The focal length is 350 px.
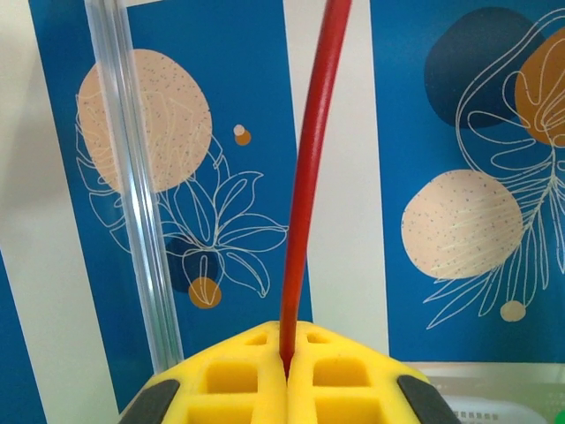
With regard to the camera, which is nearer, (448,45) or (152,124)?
(448,45)

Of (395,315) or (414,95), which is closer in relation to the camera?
(414,95)

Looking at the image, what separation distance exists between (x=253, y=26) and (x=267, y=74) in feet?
0.236

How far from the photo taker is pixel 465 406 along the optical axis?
0.504 metres

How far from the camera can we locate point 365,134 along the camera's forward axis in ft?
1.708

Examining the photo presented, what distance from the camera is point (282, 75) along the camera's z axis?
1.723 feet

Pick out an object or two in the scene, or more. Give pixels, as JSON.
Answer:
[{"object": "red cable", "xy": [309, 177]}]

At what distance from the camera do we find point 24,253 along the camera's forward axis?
1.276 ft

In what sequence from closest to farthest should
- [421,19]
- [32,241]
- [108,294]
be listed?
[32,241], [421,19], [108,294]

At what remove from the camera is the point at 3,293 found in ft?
1.189

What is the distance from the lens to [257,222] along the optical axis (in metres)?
0.575

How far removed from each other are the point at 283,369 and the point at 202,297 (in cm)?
58.2

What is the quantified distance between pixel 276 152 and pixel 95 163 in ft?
0.890

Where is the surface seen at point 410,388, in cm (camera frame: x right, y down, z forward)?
(2.3, 3.2, 6.1)

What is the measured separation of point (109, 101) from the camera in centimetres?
54.0

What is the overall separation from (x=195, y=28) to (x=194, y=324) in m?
0.500

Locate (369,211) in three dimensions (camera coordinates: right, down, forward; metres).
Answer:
(0.134, 0.000, 0.541)

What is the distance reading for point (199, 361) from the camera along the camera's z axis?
7.1 centimetres
